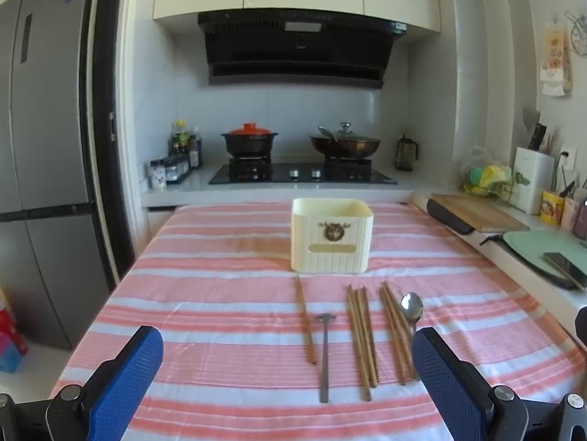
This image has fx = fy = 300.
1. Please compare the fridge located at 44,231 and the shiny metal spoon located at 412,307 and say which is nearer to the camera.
The nearer one is the shiny metal spoon.
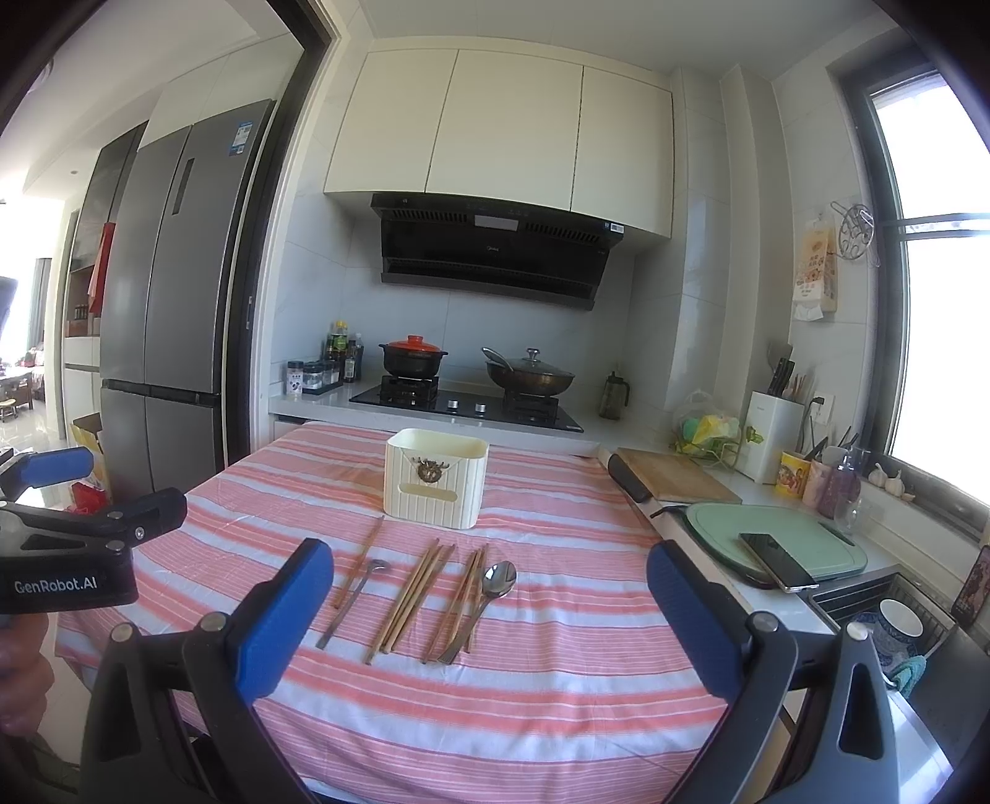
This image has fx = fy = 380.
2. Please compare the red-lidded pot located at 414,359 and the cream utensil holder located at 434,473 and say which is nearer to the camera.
The nearer one is the cream utensil holder.
